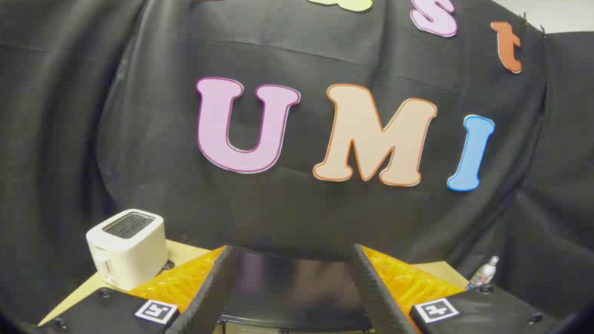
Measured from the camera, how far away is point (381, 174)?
0.703 m

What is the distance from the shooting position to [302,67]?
2.161 ft

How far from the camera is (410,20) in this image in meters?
0.637

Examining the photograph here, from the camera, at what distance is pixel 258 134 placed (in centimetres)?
69.5

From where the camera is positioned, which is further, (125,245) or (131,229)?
(131,229)

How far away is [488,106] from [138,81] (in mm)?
1228

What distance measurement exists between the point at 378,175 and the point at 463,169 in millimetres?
331

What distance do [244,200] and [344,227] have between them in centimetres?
32.1

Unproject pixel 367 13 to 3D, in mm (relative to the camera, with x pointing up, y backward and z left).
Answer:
(568, -634, -227)

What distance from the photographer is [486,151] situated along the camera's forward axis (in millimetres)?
715

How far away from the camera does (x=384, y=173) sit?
0.702 m

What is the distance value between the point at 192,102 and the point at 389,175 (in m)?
0.639

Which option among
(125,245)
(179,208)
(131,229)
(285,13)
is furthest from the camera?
(179,208)

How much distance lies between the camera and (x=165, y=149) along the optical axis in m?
0.700

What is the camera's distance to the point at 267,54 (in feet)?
2.146

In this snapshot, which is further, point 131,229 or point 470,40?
point 470,40

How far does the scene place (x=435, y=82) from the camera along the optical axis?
668 millimetres

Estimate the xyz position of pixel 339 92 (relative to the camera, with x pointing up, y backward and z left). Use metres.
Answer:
(0.241, -0.660, -0.120)

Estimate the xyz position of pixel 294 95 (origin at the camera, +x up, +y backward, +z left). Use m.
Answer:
(0.230, -0.668, 0.008)

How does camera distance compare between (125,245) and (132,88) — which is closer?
(125,245)

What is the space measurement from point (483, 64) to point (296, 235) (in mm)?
972

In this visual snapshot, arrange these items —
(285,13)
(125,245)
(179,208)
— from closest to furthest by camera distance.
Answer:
(125,245) < (285,13) < (179,208)

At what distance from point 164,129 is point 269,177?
37.3cm
